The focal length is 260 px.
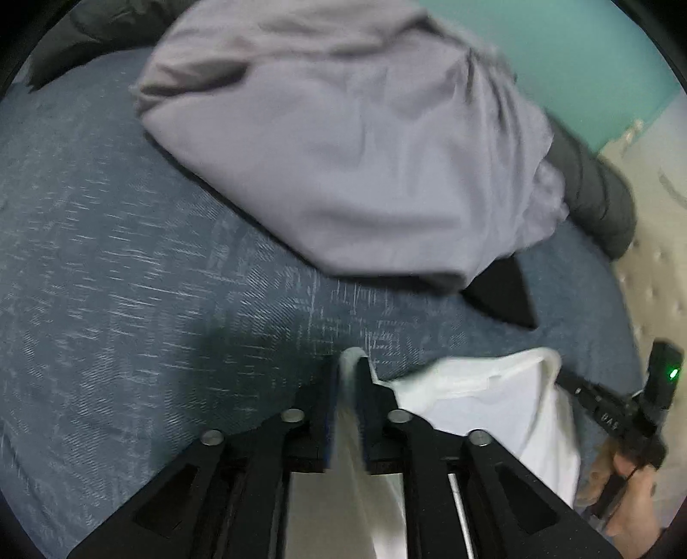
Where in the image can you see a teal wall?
(579, 56)

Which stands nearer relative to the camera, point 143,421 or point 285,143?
point 143,421

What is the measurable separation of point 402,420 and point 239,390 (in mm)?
95

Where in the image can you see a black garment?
(507,296)

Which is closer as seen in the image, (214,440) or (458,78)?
(214,440)

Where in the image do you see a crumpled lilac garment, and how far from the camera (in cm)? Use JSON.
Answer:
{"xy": [343, 142], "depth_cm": 14.8}

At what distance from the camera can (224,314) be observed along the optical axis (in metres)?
0.147

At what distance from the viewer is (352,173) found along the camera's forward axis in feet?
0.499

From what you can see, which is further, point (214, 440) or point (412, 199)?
point (412, 199)

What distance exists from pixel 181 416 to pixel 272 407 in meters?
0.053

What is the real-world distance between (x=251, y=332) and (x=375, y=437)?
0.099m

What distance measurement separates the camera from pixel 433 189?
174 millimetres

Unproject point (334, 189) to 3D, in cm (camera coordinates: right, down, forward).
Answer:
(-0.6, -6.1, 14.9)

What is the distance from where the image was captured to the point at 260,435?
0.070 meters

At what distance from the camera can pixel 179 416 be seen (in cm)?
11.3

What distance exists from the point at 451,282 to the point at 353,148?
11.8 cm

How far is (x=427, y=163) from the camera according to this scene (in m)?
0.175

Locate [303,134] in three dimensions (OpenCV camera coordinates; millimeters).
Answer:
(-25, -97, 141)

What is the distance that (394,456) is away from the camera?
0.230ft

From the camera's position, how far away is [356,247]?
0.545ft

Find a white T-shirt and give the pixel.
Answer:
(485,400)

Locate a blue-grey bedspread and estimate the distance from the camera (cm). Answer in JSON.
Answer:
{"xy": [128, 257], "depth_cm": 13.0}
